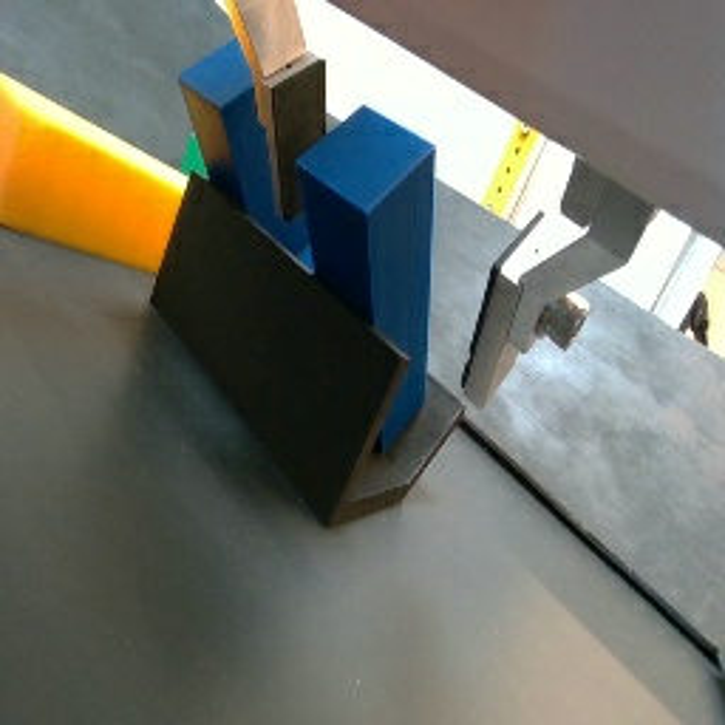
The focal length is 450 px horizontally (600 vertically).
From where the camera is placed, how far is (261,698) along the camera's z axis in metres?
0.09

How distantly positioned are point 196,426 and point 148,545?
0.05 meters

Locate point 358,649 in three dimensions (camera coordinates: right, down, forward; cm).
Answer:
(0.1, 5.4, 11.1)

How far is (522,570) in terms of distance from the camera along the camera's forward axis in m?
0.21

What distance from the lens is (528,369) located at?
37.8cm

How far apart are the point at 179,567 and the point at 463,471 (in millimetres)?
206

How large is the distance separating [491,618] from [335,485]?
70 mm

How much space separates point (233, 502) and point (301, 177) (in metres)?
0.07

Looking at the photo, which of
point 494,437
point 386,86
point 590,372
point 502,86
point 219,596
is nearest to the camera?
point 502,86

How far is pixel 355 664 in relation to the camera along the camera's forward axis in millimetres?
107

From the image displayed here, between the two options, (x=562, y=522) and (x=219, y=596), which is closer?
(x=219, y=596)

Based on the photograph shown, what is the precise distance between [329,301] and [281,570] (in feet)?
0.21

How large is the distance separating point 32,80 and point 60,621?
411 millimetres

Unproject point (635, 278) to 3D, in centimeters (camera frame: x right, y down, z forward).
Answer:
(30.2, -7.0, 47.1)

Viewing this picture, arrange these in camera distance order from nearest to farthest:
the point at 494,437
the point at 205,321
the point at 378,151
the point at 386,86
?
the point at 378,151, the point at 205,321, the point at 494,437, the point at 386,86

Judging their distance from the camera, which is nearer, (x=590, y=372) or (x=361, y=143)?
(x=361, y=143)

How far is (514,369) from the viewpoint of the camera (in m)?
0.38

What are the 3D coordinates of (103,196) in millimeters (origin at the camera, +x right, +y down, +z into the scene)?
(-111, -56, 196)

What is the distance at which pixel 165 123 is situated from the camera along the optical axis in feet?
1.54

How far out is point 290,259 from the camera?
0.16 m

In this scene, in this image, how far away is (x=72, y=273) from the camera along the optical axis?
0.583ft

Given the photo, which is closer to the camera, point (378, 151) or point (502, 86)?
point (502, 86)

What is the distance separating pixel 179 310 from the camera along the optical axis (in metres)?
0.19
